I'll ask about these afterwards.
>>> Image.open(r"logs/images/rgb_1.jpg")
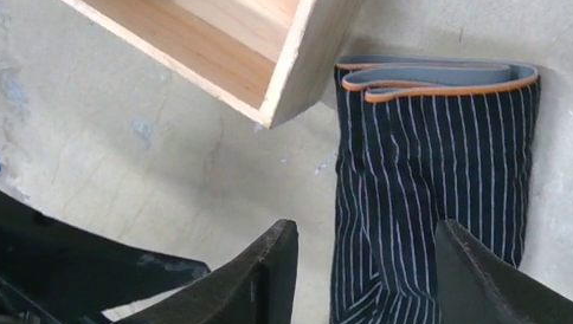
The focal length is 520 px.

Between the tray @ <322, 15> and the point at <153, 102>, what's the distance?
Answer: ~5.8 in
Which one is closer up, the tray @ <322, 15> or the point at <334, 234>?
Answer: The tray @ <322, 15>
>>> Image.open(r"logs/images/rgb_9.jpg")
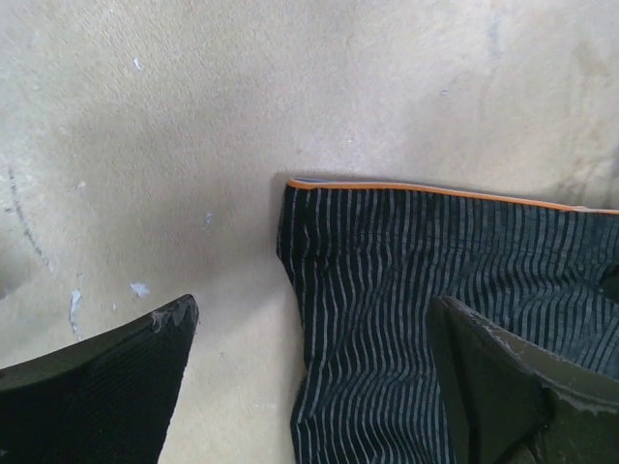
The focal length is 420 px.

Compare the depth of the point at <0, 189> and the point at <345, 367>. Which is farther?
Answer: The point at <345, 367>
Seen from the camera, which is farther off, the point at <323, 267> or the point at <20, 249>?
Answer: The point at <323, 267>
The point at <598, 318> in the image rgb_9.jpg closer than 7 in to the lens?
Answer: Nope
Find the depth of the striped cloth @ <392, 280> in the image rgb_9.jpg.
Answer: ~7.7 in
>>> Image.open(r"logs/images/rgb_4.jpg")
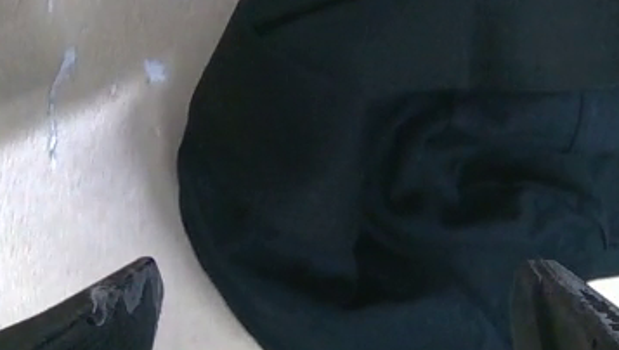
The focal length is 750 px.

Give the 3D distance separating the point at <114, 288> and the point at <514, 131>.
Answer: ~5.9 in
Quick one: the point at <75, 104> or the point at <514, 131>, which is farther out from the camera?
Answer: The point at <514, 131>
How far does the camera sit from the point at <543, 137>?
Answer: ~9.6 in
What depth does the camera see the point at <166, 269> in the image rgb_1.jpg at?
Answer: ~10.3 in
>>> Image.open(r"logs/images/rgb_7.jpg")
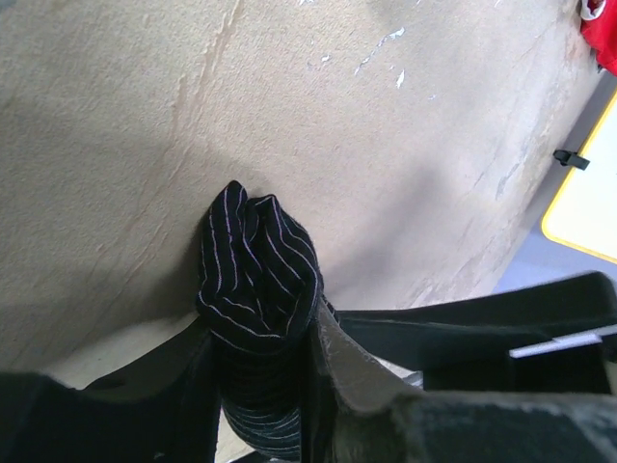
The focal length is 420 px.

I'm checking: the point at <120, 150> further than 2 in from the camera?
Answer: Yep
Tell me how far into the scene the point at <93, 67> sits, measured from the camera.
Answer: ~3.4 in
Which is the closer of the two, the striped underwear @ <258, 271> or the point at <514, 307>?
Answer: The striped underwear @ <258, 271>
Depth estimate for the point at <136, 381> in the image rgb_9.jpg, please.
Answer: ~4.3 in
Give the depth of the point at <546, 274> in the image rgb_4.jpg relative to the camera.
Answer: ~5.2 in
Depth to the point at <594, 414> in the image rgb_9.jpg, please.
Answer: ~2.3 in
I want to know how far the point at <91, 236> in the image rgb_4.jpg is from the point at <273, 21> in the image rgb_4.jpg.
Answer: ~2.9 in
